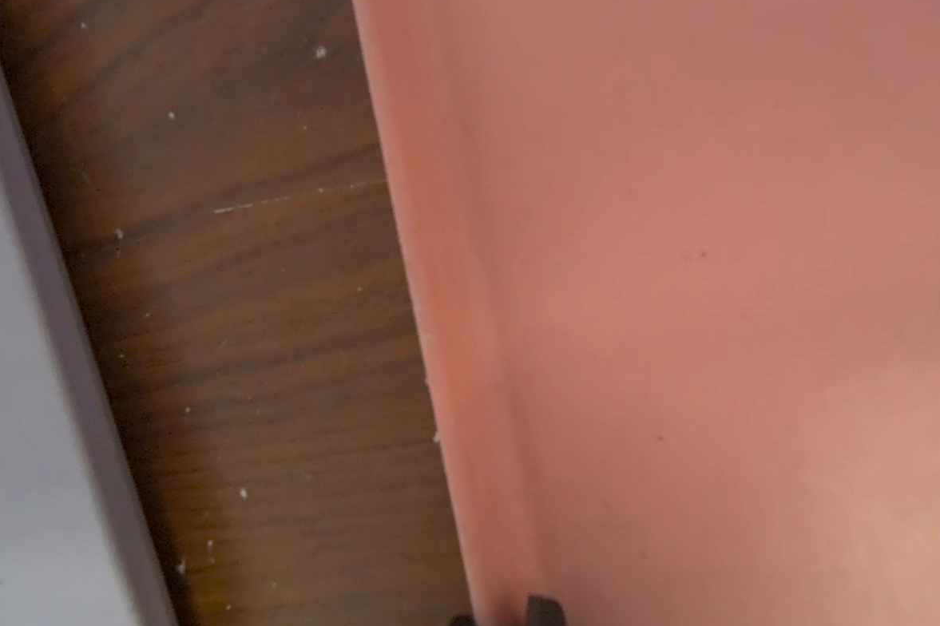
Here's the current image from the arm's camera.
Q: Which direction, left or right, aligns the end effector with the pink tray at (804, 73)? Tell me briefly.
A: For the pink tray, it's right.
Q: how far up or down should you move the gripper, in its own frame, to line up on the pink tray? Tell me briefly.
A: Go 0.080 m up.
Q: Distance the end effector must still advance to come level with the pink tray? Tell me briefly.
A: I'd say 0.021 m.
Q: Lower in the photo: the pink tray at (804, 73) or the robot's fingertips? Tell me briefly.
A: In the photo, the robot's fingertips appear lower than the pink tray at (804, 73).
